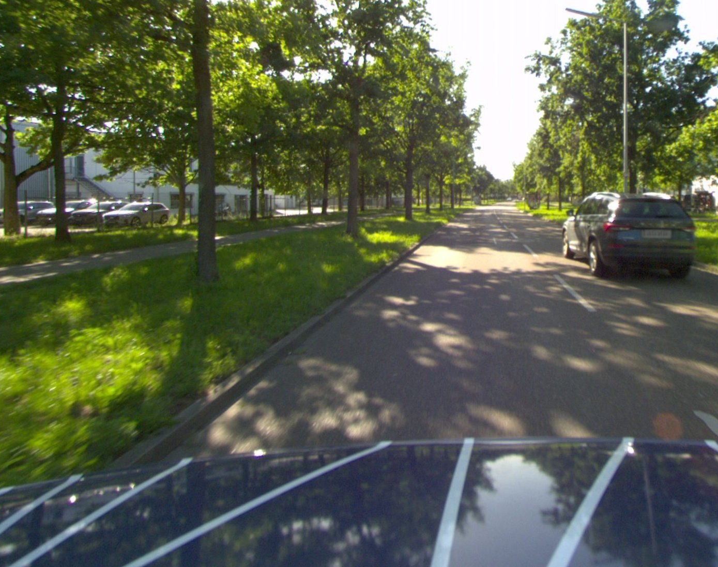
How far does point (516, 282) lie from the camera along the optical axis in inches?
351

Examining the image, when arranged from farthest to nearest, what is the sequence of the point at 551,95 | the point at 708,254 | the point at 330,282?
the point at 551,95, the point at 330,282, the point at 708,254

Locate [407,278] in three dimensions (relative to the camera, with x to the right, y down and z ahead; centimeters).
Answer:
(111, -12, 1033)

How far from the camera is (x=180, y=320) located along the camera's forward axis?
22.1ft

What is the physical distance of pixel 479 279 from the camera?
942 centimetres

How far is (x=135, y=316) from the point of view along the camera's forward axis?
738cm

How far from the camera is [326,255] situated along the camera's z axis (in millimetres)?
13174

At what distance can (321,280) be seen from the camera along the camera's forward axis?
9.24 meters

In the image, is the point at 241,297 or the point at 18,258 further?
the point at 18,258

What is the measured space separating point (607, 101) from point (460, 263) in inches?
572

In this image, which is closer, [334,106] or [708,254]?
[708,254]

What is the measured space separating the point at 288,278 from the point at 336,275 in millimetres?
879

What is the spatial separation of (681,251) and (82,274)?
1147cm

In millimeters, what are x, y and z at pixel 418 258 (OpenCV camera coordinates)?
(1782, -678, 13402)

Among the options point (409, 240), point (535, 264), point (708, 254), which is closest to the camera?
point (708, 254)

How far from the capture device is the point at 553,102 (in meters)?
20.6

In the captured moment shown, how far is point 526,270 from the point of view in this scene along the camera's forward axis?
9.98 metres

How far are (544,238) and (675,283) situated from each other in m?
11.8

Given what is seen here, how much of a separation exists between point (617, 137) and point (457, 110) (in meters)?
12.0

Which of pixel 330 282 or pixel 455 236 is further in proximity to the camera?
pixel 455 236

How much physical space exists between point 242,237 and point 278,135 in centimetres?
685

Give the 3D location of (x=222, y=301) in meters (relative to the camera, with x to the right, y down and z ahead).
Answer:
(-1.94, 0.22, 7.95)

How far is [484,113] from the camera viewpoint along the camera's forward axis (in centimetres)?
3146
